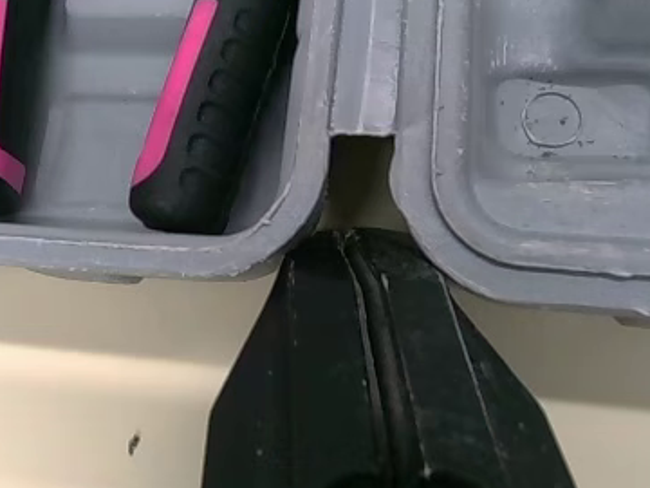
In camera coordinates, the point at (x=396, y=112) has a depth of 84 mm.
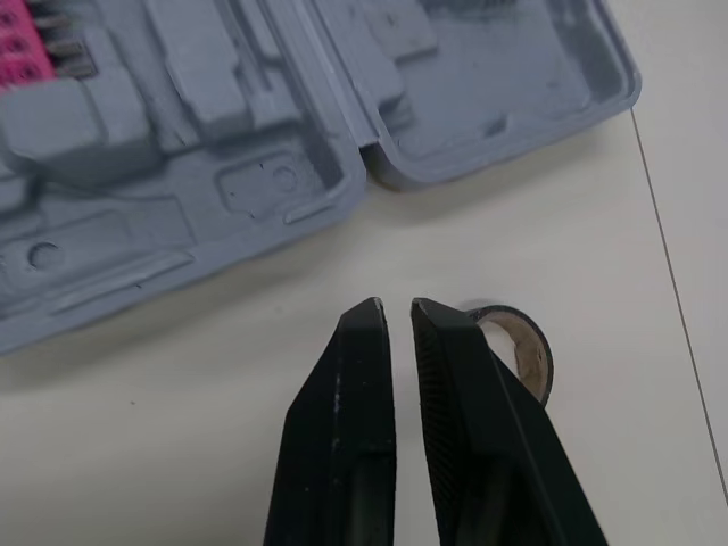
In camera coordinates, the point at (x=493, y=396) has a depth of 64 mm.
